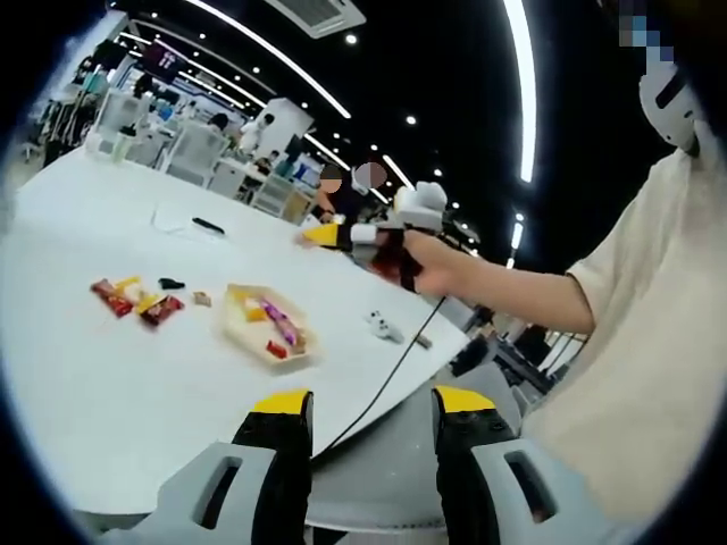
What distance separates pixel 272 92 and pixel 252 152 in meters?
2.41

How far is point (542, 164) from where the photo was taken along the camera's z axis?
2.18 m

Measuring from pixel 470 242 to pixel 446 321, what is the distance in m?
3.96

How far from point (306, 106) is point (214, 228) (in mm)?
5539

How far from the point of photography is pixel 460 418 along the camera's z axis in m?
0.07

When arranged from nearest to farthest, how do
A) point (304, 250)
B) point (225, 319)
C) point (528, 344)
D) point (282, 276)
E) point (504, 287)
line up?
point (504, 287)
point (225, 319)
point (282, 276)
point (304, 250)
point (528, 344)

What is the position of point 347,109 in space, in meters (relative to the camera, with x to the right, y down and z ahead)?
(-0.388, -3.108, 3.662)

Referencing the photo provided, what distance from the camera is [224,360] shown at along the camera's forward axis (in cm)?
29.6

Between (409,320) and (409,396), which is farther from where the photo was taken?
(409,320)

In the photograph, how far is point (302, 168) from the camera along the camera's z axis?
481.1cm

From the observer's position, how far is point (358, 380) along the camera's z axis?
1.548 ft

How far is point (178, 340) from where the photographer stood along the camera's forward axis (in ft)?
0.85

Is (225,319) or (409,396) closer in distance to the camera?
(225,319)

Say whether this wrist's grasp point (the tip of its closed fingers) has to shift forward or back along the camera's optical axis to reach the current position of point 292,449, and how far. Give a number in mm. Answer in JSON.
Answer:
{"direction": "back", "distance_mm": 64}

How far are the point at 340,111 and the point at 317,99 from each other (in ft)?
3.38

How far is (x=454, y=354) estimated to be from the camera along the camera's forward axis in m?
1.07

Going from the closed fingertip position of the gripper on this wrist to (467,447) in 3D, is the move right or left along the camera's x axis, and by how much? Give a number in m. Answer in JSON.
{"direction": "right", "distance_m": 0.034}

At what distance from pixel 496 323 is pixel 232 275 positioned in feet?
17.75

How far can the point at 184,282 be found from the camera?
363mm

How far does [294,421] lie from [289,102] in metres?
6.05

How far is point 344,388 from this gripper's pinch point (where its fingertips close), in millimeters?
341

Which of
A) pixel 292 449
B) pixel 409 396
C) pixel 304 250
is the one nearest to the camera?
pixel 292 449

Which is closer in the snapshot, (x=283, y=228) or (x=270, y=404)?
(x=270, y=404)

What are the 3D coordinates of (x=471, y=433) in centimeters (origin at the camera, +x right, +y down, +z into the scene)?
(3.6, 5.3, 6.5)

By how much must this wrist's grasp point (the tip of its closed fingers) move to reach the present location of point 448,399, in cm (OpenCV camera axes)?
(3.7, 0.2, -3.4)

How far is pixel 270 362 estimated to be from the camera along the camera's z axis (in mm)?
342

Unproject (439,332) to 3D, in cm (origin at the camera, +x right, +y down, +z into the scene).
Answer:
(39.6, 30.2, 128.4)
